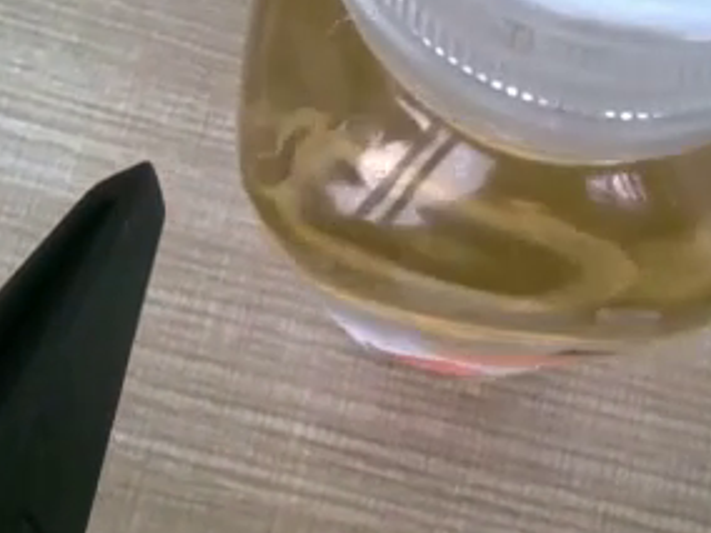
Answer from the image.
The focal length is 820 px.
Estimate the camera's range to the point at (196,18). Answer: 21.6 cm
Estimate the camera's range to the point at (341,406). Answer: 20.2 cm
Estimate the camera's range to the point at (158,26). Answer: 21.6 cm
